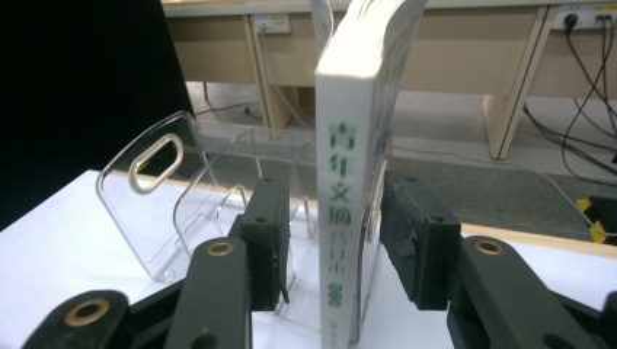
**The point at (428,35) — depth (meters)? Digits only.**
1.26

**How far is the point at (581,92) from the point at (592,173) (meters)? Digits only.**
0.39

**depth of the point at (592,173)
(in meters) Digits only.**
1.37

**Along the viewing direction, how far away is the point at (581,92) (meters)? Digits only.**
1.22

